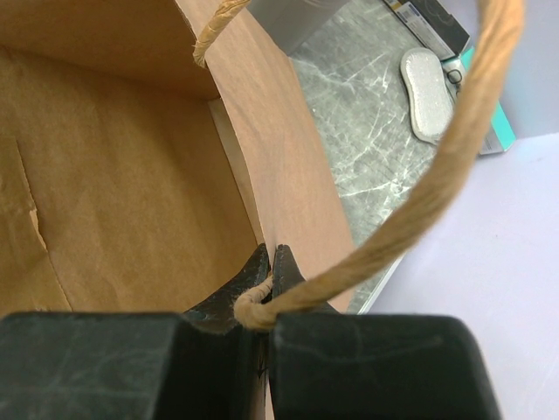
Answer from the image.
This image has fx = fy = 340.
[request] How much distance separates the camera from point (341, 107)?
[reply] Maybe 0.52m.
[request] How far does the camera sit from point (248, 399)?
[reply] The depth is 0.07m.
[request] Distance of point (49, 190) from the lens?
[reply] The depth is 0.21m.
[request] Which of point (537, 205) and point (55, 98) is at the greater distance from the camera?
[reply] Point (537, 205) is further.
